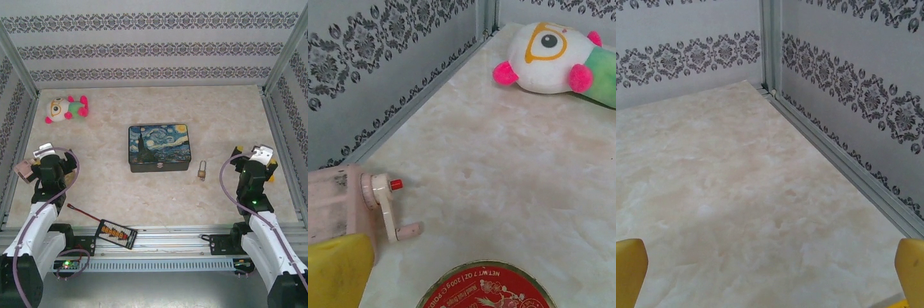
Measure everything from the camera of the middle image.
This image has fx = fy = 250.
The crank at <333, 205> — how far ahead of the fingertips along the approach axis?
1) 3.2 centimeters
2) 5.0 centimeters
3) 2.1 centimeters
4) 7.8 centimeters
4) 7.8 centimeters
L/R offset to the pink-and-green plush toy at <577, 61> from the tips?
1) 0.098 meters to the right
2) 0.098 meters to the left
1) 0.098 meters to the right
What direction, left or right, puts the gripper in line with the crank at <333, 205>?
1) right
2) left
2) left
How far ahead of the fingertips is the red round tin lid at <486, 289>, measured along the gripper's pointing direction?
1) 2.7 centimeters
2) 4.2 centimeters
2) 4.2 centimeters
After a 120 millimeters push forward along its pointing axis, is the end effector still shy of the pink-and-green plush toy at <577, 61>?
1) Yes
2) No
1) Yes
